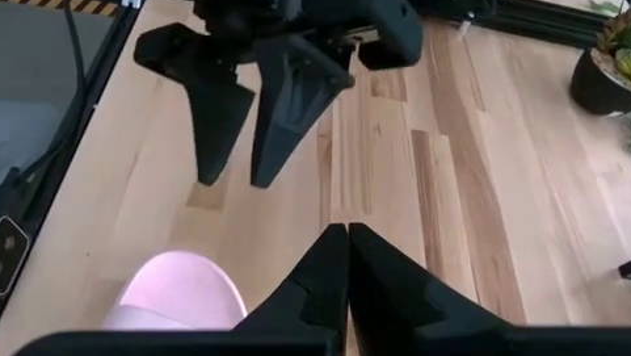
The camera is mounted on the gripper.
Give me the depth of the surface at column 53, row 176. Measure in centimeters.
Approximately 34.7 centimeters.

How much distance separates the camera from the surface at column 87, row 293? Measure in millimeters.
The depth is 306 millimeters.

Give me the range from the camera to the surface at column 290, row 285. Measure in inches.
Depth: 2.8 inches.

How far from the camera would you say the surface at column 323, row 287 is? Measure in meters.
The depth is 0.070 meters.

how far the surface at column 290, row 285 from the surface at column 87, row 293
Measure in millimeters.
292 millimeters or so.

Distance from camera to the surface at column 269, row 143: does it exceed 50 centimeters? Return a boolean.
false

